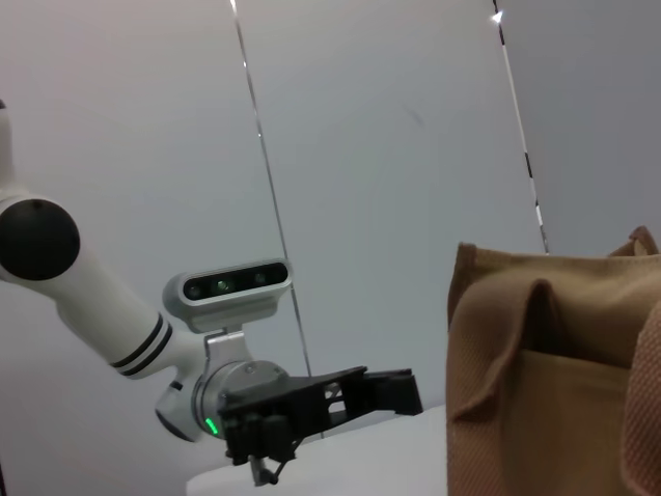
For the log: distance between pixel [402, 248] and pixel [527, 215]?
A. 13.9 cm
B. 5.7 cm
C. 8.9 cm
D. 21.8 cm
D
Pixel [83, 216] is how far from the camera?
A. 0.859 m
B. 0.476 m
A
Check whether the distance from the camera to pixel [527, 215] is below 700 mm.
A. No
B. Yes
A
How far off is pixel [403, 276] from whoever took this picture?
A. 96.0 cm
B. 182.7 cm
A
